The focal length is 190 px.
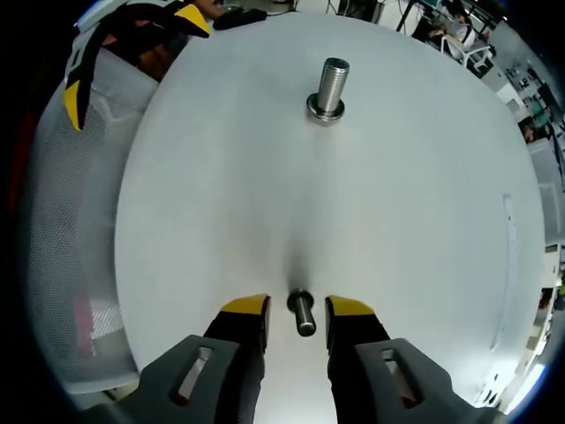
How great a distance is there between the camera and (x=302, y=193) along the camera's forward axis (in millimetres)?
148

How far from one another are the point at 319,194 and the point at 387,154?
82 millimetres

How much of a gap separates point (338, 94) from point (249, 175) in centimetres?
10.0

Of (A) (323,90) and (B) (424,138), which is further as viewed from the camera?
(B) (424,138)

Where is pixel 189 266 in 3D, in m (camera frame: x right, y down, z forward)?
(-0.084, 0.042, 0.136)

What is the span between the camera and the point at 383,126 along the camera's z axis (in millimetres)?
162

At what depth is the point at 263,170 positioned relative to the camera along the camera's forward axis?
151 millimetres

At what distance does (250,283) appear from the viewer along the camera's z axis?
0.135 meters

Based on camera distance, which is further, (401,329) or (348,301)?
(401,329)

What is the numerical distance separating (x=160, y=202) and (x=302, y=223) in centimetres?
13.3

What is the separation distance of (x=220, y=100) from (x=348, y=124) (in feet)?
0.455

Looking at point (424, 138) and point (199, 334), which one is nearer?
point (199, 334)

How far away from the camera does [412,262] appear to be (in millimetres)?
138

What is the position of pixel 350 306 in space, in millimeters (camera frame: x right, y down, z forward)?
(32, 47, 86)

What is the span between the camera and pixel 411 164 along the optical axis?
0.509ft

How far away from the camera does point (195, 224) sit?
0.467 feet

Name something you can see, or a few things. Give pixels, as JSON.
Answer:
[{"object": "small steel bolt", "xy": [303, 315]}]

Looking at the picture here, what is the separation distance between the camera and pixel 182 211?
0.145m
